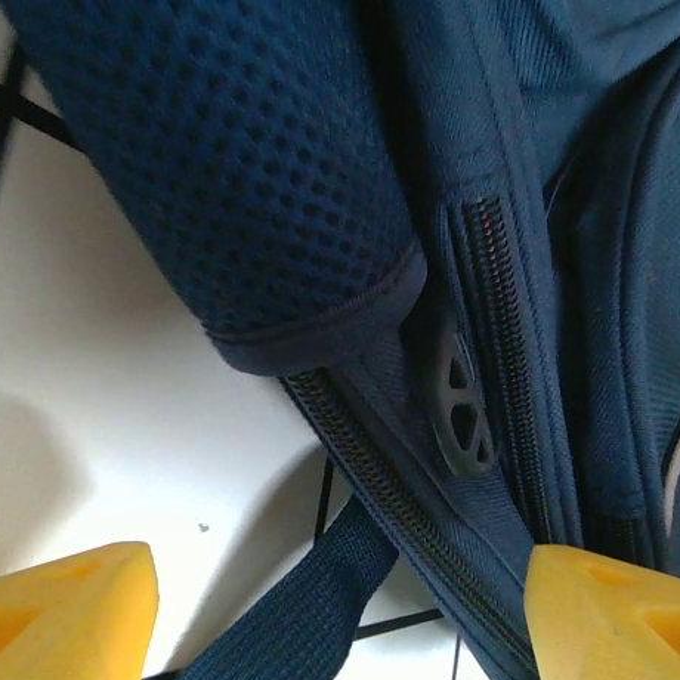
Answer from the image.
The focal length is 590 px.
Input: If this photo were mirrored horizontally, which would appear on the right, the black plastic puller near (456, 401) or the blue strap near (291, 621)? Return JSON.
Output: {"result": "the blue strap"}
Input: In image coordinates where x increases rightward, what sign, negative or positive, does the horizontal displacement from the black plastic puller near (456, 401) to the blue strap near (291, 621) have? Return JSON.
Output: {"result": "negative"}
